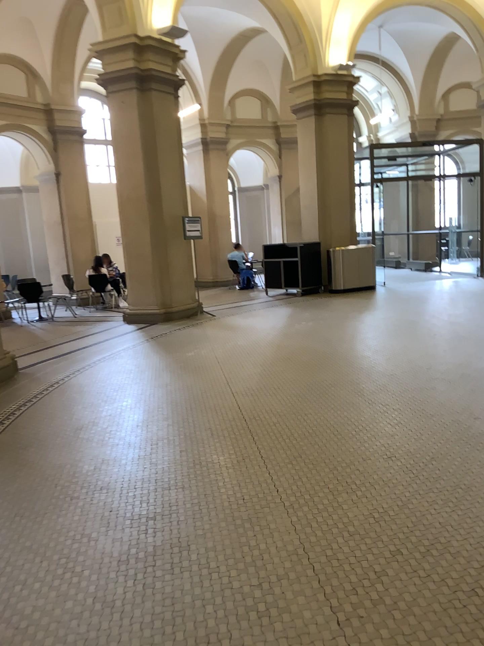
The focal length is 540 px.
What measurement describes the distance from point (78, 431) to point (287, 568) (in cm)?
235

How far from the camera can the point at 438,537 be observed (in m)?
2.40

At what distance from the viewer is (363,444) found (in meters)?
3.48

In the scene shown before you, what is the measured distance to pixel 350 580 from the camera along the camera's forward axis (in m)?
2.15

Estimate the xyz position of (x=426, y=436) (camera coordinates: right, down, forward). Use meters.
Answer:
(1.21, 0.76, 3.54)

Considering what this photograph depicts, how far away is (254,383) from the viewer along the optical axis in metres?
4.98

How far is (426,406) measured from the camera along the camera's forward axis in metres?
4.13

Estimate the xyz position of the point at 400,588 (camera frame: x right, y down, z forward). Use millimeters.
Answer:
(616, 1041, 2094)

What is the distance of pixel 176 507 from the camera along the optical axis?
2.84 meters

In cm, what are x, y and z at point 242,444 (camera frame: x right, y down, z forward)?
(-1, 83, 363)

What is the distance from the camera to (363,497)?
2.81 metres

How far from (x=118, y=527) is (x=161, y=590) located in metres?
0.58

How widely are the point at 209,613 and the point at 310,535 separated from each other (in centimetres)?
65

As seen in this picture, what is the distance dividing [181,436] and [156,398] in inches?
38.5

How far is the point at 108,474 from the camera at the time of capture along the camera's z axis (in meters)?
3.31

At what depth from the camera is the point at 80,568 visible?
2.37 m
